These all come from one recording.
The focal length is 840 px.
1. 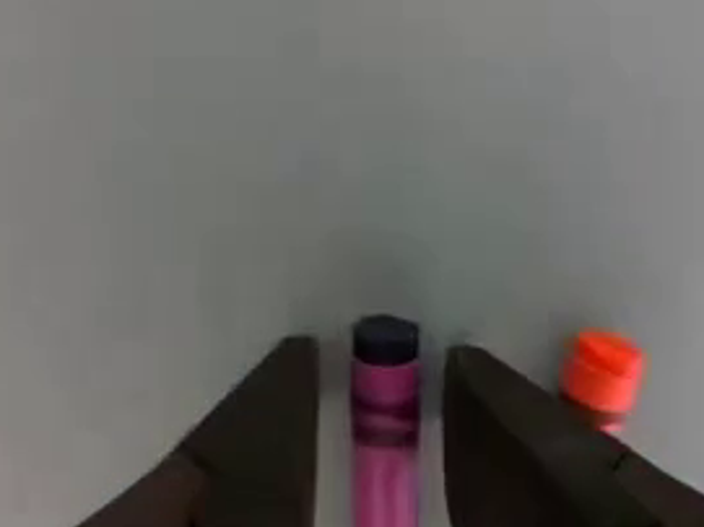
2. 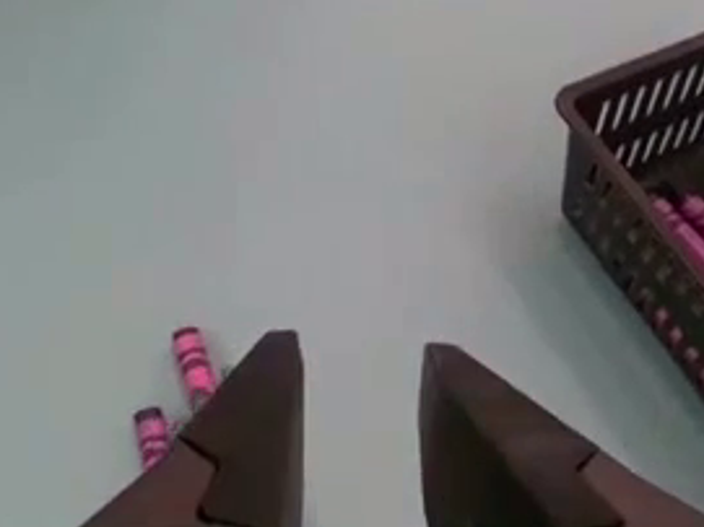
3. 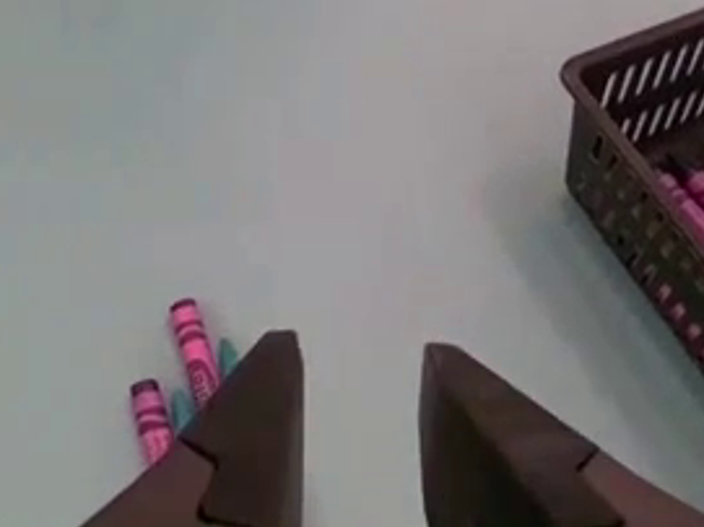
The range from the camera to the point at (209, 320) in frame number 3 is 9.7 in.
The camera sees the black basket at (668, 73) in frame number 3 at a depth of 10.3 in.
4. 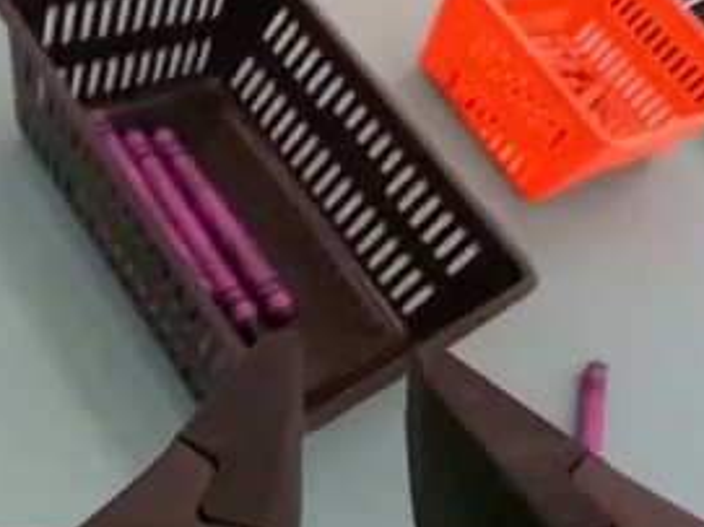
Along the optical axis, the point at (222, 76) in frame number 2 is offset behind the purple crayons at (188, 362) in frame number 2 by 2.4 in.
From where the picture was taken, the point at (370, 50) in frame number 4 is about 15.2 in away.
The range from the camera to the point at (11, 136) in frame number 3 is 10.6 in.
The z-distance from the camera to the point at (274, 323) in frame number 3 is 9.8 in.
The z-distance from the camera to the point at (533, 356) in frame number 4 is 12.7 in.
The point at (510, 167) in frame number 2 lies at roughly 11.5 in from the camera.
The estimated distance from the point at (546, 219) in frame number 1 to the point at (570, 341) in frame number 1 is 0.6 in.
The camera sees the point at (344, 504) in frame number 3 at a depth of 8.9 in.
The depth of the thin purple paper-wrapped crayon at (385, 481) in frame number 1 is 4.0 in.
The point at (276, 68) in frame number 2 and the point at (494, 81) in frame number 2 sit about 3.2 in from each other.
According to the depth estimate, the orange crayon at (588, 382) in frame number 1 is 3.9 in from the camera.
